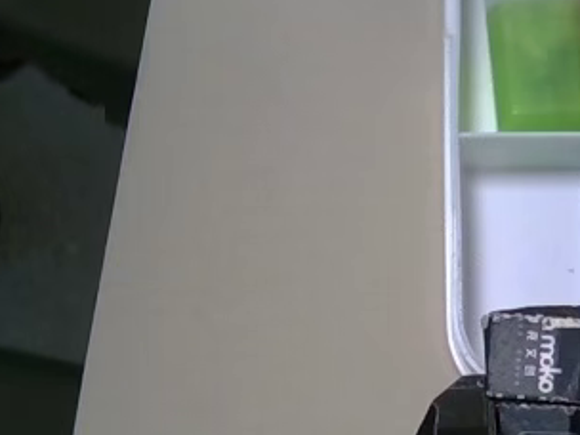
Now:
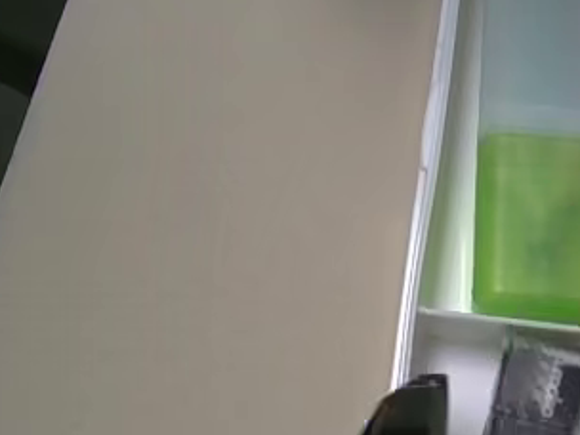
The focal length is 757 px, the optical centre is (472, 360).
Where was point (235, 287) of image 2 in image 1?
[317, 147]
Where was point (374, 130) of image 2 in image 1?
[406, 21]
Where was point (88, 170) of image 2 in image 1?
[195, 78]
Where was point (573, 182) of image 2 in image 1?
[562, 29]
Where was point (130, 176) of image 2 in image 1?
[227, 78]
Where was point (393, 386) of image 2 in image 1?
[447, 199]
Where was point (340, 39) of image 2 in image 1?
out of view
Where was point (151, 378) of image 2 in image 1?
[265, 220]
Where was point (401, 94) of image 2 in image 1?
out of view
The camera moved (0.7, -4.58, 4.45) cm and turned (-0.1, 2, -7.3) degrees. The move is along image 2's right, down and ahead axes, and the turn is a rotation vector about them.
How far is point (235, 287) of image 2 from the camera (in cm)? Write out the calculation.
Match in image 1: (317, 147)
Lens distortion: small
Without the rotation = (317, 147) rotated by (0.1, -2, 7.3) degrees = (318, 124)
Disparity in y = 124 - 287 = -163 px
Pixels from centre = 124 - 360 = -236 px
Depth = (focal length * move down - pixels from centre * move ahead) / disparity = (757 * (-4.58) - (-236) * 4.45) / (-163) = (-3467.06 - (-1050.2)) / (-163) = -2416.86 / (-163) = 14.8 cm
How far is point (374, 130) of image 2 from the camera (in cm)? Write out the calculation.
Match in image 1: (406, 21)
Lens distortion: small
Without the rotation = (406, 21) rotated by (0.1, -2, 7.3) degrees = (423, 11)
Disparity in y = 11 - 130 = -119 px
Pixels from centre = 11 - 360 = -349 px
Depth = (focal length * move down - pixels from centre * move ahead) / disparity = (757 * (-4.58) - (-349) * 4.45) / (-119) = (-3467.06 - (-1553.05)) / (-119) = -1914.01 / (-119) = 16.1 cm
